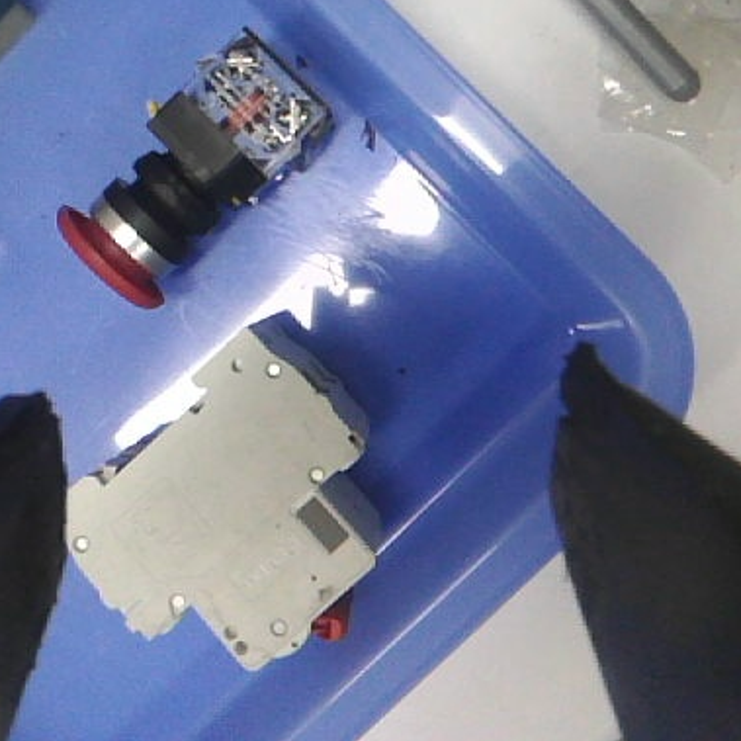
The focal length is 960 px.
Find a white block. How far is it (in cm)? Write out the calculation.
Location: (231, 519)
Opposite edges: (163, 429), (327, 607)
Span in pixels = √((327 - 163)² + (607 - 429)²) = 242 px
Physical span ≈ 6.1 cm
Depth = focal length × physical span / span in pixels = 960 × 6.1 / 242 = 24.2 cm
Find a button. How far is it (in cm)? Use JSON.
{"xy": [194, 178], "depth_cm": 25.4}
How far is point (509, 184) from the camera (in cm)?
24.6
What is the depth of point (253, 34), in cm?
25.7
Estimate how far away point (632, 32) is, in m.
0.263
